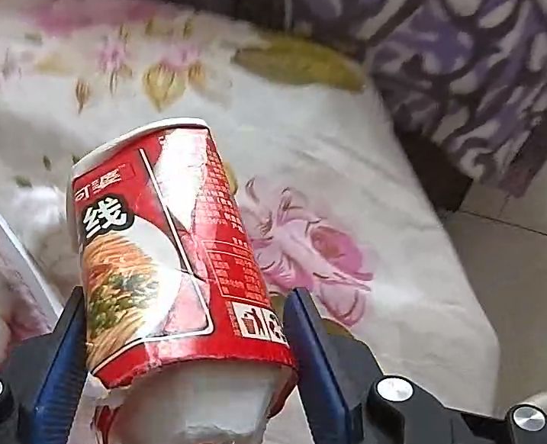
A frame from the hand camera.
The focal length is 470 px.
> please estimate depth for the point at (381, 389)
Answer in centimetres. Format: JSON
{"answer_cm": 8.2}
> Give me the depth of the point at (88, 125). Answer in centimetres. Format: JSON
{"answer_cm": 29.3}
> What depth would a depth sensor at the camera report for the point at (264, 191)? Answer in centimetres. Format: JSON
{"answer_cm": 27.6}
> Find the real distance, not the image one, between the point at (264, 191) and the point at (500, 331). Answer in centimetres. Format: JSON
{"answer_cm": 38.7}
